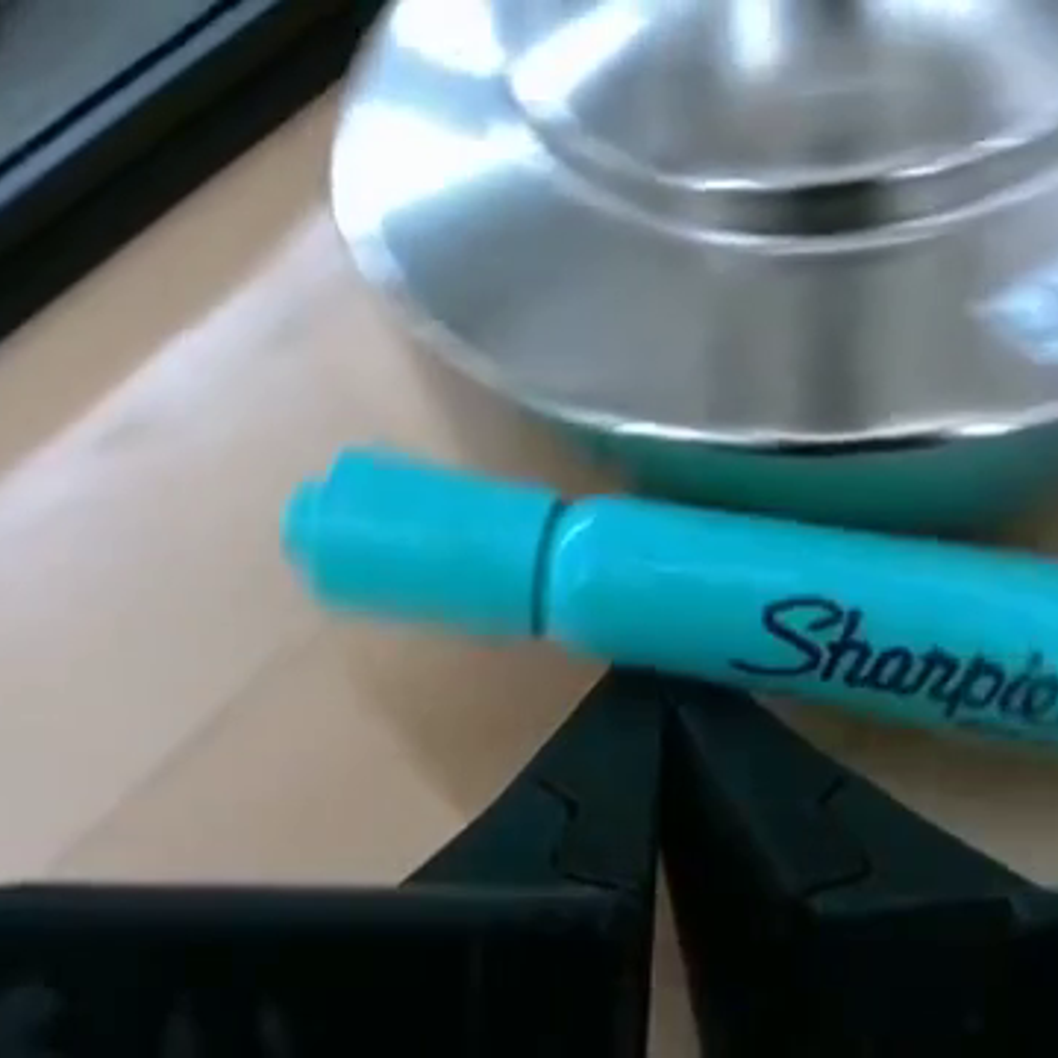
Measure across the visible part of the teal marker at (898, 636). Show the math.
True span ≈ 1.8 cm
Edges: (886, 716), (914, 542)
Span in the image = sqrt((914 - 886)^2 + (716 - 542)^2) = 176 px
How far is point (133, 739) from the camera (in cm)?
12.3
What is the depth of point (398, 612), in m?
0.100
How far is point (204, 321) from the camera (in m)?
0.161
